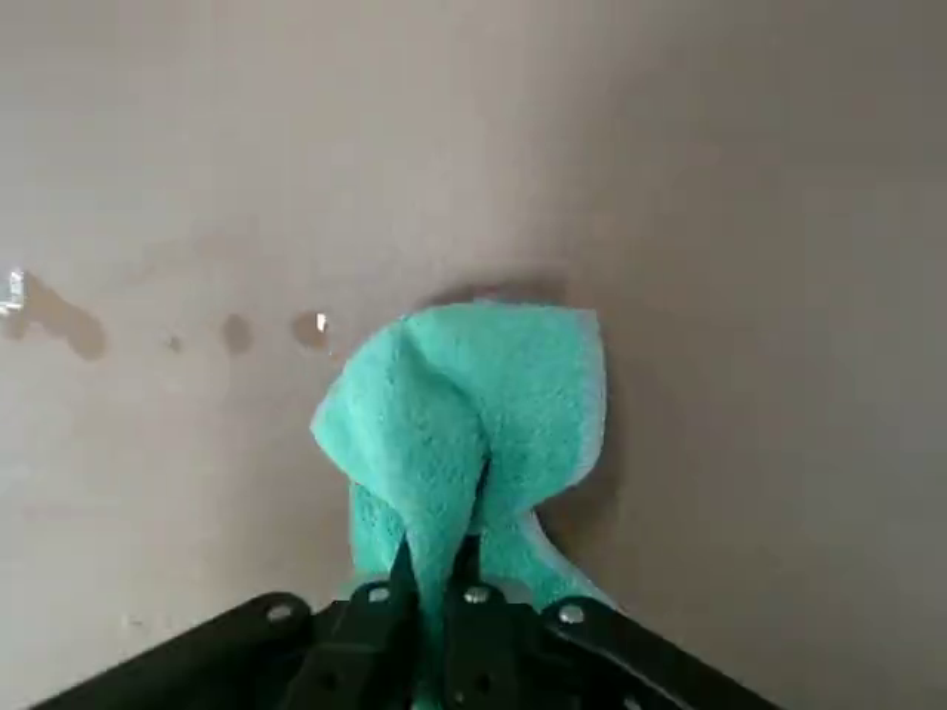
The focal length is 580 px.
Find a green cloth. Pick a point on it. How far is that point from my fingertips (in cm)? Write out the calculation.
Where the fingertips would meet: pixel (445, 549), depth ~ 15.6 cm
Green cloth: pixel (462, 388), depth ~ 13.3 cm
Forward = object depth - fingertip depth = 13.3 - 15.6 = -2.3 cm
Right of the fingertips ~ 0.5 cm
Down from the fingertips ~ -4.5 cm
Total distance = sqrt(forward**2 + right**2 + down**2) = sqrt((-2.3)**2 + 0.5**2 + (-4.5)**2) = 5.1 cm
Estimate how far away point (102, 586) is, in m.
0.257
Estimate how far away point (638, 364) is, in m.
0.163
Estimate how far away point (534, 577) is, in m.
0.140
